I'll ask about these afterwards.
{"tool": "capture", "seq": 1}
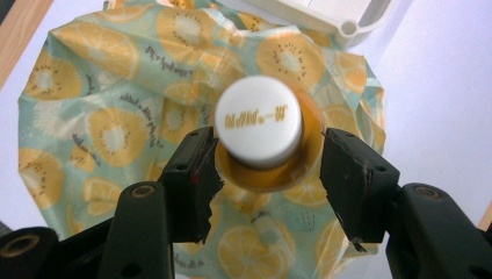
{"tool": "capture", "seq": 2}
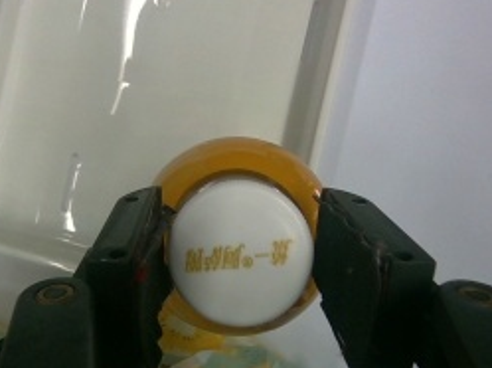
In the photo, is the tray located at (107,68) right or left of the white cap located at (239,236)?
left
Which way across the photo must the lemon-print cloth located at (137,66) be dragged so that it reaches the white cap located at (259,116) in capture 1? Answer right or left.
right
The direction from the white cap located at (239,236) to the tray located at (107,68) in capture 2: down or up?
up
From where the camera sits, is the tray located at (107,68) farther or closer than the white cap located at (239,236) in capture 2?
farther
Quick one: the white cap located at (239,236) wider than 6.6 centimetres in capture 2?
nope
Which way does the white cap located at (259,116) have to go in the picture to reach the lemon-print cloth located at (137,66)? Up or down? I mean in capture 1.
up
